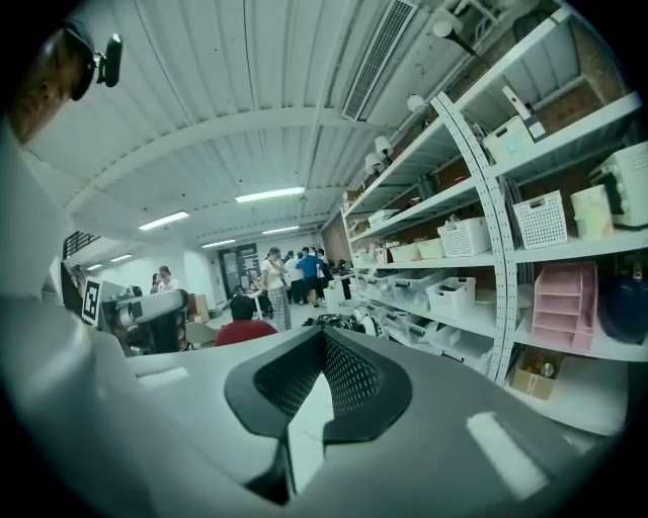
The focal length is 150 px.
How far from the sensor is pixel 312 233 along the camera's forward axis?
5630mm

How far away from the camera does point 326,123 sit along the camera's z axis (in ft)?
4.61

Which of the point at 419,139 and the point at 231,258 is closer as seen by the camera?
the point at 419,139

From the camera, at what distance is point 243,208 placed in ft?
11.63

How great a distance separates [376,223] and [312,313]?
2902 millimetres

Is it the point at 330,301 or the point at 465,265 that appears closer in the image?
the point at 465,265

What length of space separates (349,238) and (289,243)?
11.429 ft

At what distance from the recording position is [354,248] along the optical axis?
2.48m

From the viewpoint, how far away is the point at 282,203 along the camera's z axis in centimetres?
384.9

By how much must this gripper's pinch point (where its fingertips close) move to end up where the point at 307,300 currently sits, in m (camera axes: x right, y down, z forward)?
(-0.540, 1.442, 4.650)

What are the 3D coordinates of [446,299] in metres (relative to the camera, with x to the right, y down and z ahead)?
(0.838, 0.315, 0.869)

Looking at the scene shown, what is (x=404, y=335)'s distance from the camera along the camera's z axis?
1.46 m

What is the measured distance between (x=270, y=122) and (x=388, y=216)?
159.8cm

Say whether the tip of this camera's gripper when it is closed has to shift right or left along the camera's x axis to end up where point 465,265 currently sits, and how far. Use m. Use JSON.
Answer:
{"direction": "right", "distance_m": 0.848}

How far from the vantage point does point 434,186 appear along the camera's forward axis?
935 mm

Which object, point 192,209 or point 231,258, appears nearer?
point 192,209

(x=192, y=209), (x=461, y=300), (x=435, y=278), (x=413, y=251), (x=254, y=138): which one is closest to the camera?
(x=461, y=300)

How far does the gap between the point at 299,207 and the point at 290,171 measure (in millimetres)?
1854

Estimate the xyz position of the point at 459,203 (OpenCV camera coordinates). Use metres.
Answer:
(1.186, -0.445, 1.052)

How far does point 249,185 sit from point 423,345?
3.54 meters

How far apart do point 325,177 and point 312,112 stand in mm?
1679

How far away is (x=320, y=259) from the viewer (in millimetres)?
4103

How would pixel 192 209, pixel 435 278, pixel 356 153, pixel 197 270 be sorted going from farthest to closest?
pixel 197 270, pixel 192 209, pixel 356 153, pixel 435 278

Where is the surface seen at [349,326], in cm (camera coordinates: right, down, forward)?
(30.5, 86.4, 172.1)

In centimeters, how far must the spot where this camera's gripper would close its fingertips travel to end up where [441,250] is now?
118.4

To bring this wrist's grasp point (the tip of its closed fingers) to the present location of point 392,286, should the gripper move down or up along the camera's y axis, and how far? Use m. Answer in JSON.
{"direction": "down", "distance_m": 0.269}

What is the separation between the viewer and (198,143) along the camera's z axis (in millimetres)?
1336
